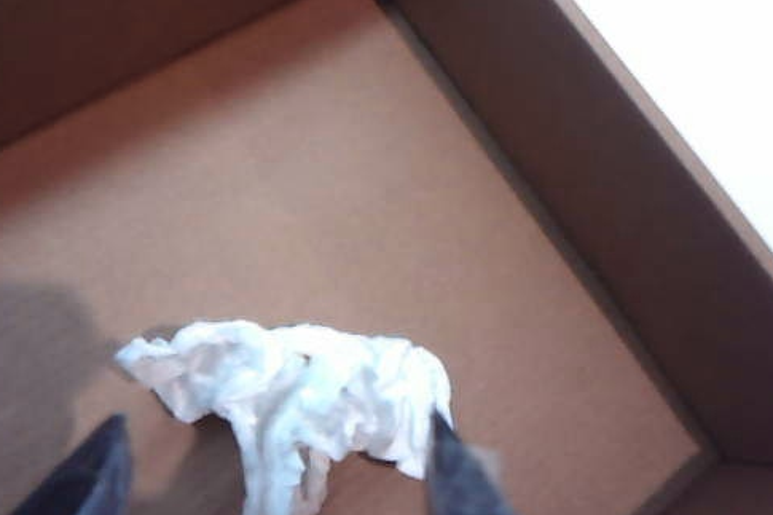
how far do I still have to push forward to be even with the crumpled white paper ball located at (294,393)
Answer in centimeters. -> approximately 4.6 centimeters
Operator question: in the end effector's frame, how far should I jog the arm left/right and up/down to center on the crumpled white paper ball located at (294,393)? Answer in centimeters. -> 0.3 centimeters left, 4.1 centimeters down
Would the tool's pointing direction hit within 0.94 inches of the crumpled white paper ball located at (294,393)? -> no
